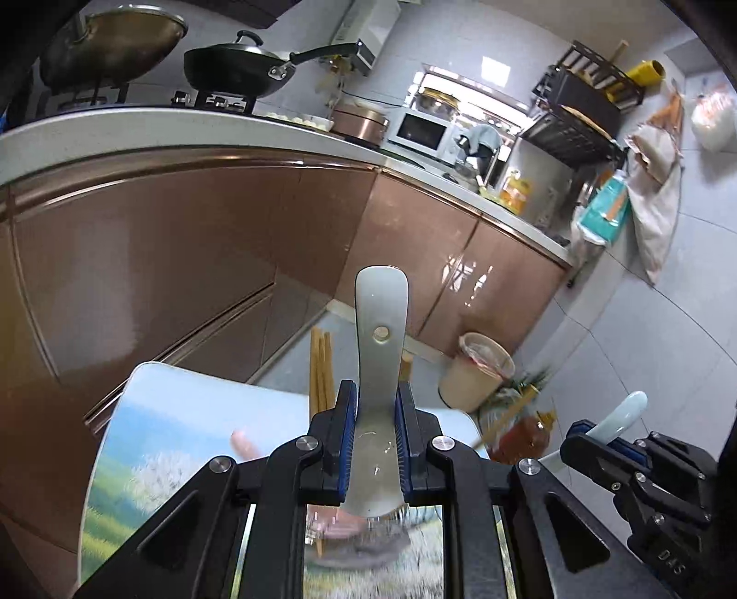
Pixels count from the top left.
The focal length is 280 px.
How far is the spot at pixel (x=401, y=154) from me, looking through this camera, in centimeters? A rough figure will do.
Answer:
About 146 cm.
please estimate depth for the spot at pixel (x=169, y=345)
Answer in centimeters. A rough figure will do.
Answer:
The depth is 40 cm.
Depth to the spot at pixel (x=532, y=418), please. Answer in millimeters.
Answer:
The depth is 845 mm.
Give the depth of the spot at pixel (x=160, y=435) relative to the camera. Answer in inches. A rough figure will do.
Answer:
It's about 10 in away.
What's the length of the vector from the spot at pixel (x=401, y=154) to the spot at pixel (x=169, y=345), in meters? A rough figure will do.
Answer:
Close to 1.54 m.
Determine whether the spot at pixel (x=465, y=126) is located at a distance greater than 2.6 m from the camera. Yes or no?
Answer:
No
